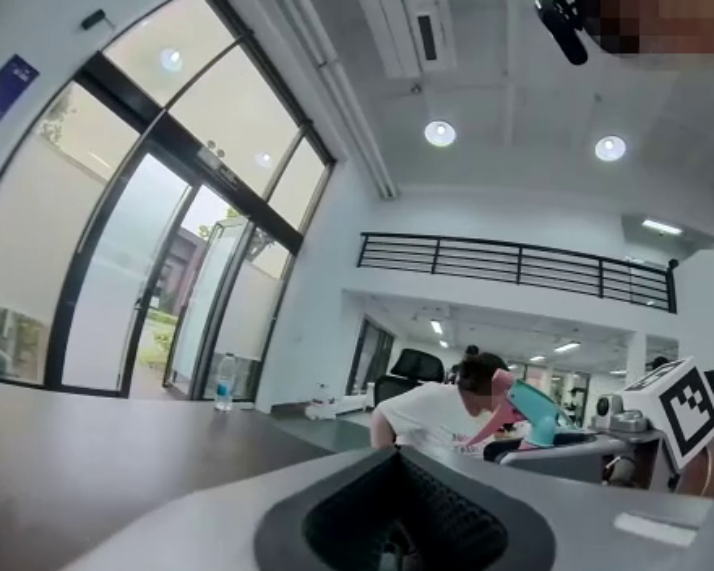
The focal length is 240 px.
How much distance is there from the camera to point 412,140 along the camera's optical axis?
182.80 inches

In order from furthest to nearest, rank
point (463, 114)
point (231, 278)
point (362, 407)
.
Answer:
1. point (362, 407)
2. point (463, 114)
3. point (231, 278)

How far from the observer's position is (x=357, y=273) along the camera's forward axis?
4753 millimetres

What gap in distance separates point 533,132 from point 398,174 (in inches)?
112.36

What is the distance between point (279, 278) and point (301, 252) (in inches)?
21.09

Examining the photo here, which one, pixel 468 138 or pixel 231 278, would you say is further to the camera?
pixel 468 138

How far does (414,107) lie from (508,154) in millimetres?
1966

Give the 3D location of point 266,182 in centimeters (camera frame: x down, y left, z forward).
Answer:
(-141.1, 123.5, 330.7)

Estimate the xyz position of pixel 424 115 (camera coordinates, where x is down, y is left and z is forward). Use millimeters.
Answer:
(-3226, -1128, 4166)

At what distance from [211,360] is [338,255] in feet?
8.758

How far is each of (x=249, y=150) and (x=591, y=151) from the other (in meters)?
5.520

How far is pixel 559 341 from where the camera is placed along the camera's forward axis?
4143mm

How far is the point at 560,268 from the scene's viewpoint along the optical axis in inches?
133.87

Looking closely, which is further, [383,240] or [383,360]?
[383,360]

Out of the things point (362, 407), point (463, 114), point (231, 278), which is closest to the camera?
point (231, 278)

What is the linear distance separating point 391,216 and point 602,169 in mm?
4323

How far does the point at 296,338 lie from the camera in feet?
12.128

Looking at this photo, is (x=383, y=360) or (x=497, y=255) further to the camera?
(x=383, y=360)

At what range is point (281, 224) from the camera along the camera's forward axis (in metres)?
3.563

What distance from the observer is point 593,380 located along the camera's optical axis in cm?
437.0

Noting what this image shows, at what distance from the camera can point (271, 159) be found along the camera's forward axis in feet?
10.868

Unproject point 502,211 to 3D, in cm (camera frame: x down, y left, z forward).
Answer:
(-151.9, -271.3, 421.4)

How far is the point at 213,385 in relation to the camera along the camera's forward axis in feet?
9.110
